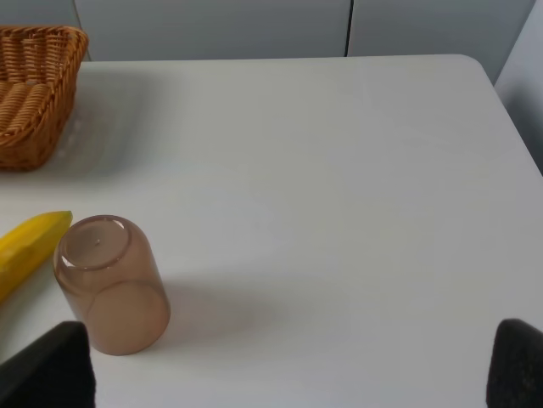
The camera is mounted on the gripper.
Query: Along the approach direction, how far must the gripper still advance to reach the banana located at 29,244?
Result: 283 millimetres along the approach axis.
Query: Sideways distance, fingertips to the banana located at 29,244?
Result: For the banana located at 29,244: 201 millimetres to the left.
